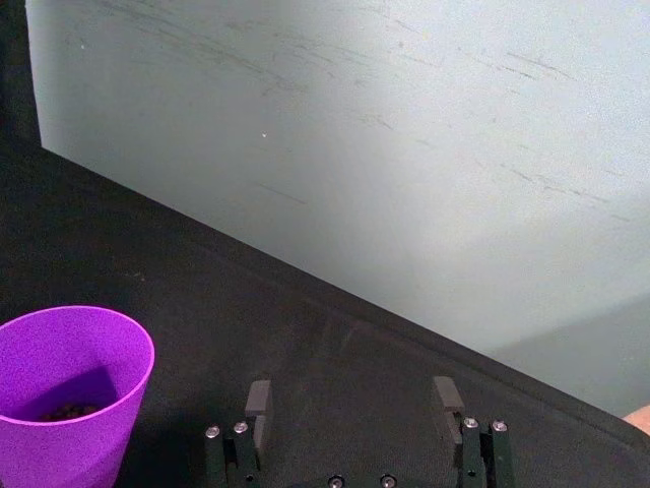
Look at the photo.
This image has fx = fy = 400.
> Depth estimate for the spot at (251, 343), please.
319 mm
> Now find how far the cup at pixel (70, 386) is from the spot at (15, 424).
66 mm
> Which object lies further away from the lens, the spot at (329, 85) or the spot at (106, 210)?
the spot at (329, 85)
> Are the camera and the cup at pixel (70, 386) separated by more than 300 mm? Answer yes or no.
no
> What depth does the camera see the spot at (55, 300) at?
296 mm
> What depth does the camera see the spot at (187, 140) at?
767 mm
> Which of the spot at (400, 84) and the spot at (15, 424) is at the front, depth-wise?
the spot at (15, 424)
